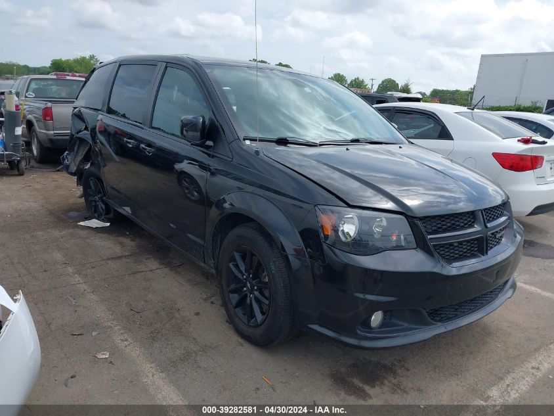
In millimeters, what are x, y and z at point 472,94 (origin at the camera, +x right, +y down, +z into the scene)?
(28336, -16479, 62729)

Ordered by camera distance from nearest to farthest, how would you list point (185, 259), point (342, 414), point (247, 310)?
1. point (342, 414)
2. point (247, 310)
3. point (185, 259)

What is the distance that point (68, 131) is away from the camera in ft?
26.2

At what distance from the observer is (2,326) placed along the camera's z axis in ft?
6.23

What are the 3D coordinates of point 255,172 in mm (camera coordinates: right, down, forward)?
(-135, -224, 2733)

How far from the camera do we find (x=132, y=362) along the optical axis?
273 cm

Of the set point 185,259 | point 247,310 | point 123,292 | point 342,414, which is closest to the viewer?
point 342,414

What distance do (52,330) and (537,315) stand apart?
3775 millimetres

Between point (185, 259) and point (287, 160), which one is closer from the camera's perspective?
point (287, 160)

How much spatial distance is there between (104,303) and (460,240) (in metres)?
2.66

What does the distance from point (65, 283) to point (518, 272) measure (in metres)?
4.40

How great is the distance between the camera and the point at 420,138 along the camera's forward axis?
19.6 ft

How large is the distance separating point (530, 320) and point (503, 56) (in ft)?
188

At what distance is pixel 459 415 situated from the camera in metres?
2.39

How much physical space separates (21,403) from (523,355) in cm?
303

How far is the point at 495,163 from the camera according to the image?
5.17 meters

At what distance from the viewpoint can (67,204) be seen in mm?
6268

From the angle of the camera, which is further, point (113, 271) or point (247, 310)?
point (113, 271)

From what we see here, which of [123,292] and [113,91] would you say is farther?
[113,91]

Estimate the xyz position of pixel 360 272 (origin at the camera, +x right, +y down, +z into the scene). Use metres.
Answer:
(0.44, 0.33, 2.25)

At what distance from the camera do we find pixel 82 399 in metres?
2.38

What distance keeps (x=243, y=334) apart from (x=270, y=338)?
0.90 feet

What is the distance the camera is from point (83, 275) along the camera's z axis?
12.8 ft
